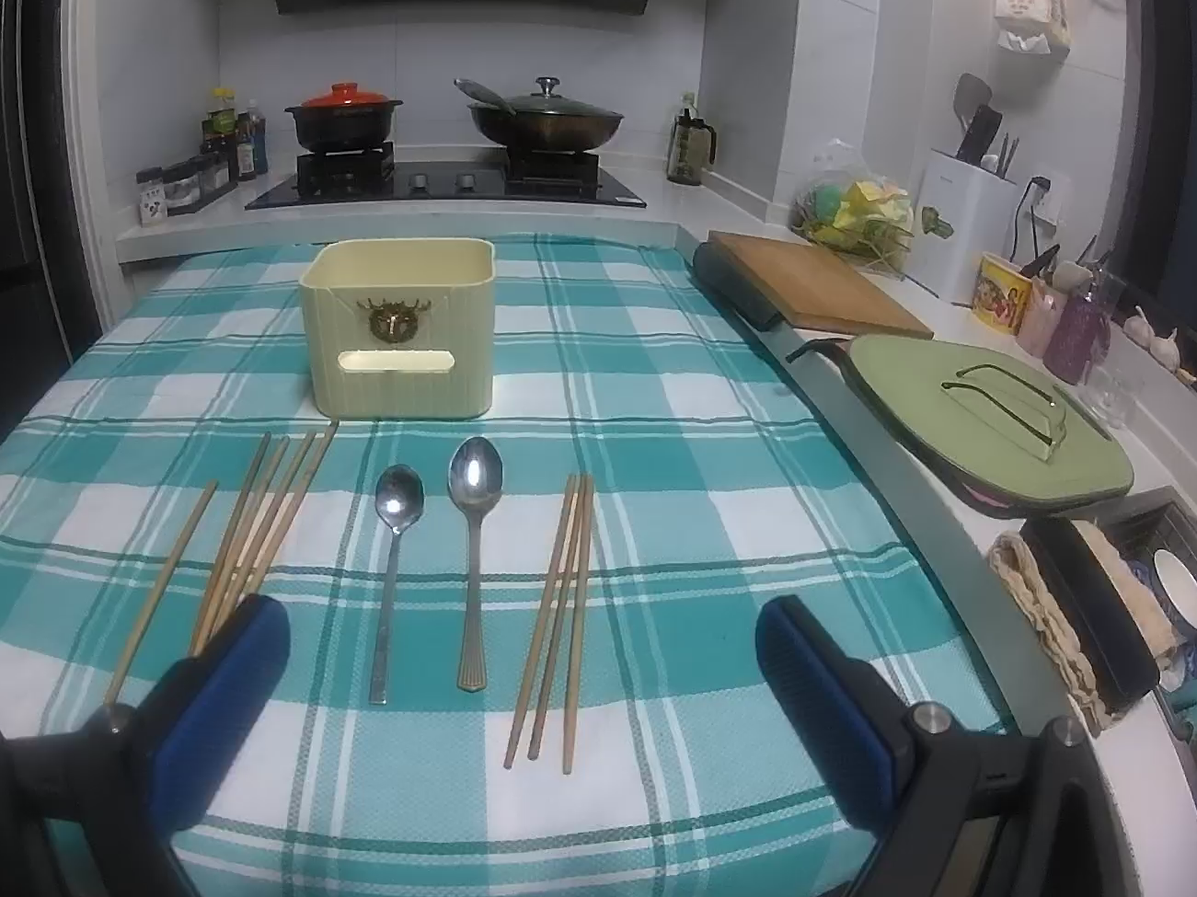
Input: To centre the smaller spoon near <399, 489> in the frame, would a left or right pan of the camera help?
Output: left
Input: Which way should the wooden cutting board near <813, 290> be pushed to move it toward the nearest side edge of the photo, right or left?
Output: right
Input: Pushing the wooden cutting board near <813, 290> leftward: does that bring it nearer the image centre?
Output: yes
